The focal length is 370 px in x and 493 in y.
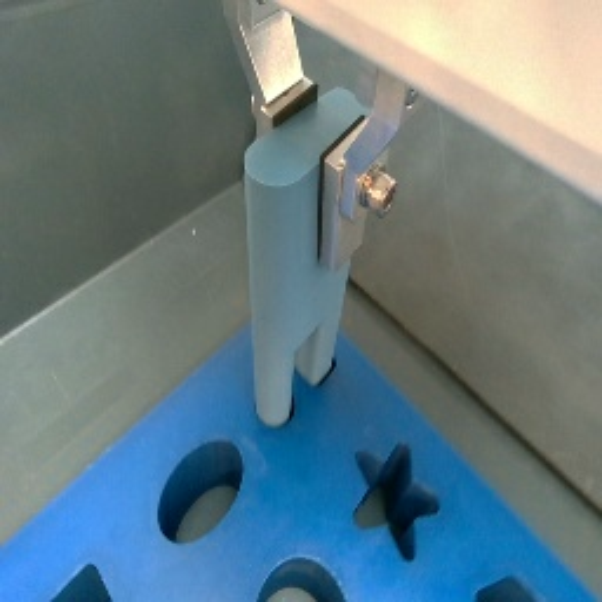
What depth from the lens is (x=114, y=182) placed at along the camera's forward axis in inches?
11.86

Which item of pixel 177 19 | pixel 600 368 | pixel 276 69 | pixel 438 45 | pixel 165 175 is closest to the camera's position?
pixel 438 45

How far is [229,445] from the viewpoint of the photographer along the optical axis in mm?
199

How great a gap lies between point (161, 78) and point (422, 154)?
223 mm

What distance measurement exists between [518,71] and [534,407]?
25.9 cm

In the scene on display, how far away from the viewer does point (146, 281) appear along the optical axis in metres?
0.315

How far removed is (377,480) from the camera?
0.714 feet

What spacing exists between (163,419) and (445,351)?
0.215m

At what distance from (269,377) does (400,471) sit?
9.5cm

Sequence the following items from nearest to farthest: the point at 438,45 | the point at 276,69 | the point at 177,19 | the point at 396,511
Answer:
the point at 438,45, the point at 276,69, the point at 396,511, the point at 177,19

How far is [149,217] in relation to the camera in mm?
334

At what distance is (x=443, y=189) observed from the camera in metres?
0.299

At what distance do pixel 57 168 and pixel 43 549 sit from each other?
0.655ft

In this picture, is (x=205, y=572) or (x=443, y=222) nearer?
(x=205, y=572)

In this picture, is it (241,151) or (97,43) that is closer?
(97,43)

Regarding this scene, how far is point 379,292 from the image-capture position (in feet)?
1.052

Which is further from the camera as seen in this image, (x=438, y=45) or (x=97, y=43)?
(x=97, y=43)

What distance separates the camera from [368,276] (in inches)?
12.84

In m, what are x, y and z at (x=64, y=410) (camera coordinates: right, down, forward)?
(-0.157, 0.056, 0.249)

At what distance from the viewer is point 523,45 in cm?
6.1

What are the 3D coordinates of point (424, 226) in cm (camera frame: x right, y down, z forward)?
(10.8, -4.6, 30.4)

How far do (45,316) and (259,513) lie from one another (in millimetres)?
220

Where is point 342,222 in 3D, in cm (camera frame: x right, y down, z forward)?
(1.7, -2.1, 13.1)
